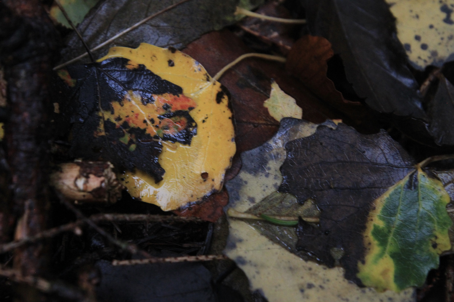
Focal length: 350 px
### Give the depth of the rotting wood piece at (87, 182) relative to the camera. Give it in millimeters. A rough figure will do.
95 mm

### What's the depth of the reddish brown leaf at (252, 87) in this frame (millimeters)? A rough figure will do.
129 mm

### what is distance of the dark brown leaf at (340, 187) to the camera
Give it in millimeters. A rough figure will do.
112 mm

